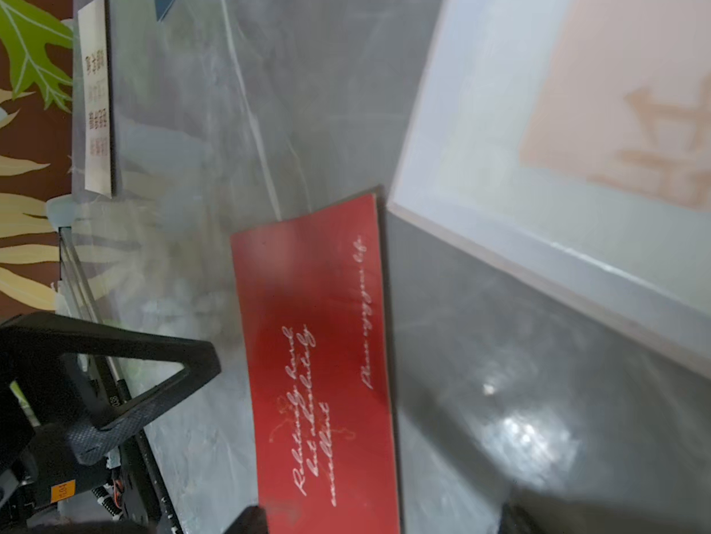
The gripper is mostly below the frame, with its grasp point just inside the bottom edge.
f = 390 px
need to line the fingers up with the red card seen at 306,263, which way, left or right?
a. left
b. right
a.
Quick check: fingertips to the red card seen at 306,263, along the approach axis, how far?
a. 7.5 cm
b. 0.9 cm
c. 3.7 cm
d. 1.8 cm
a.
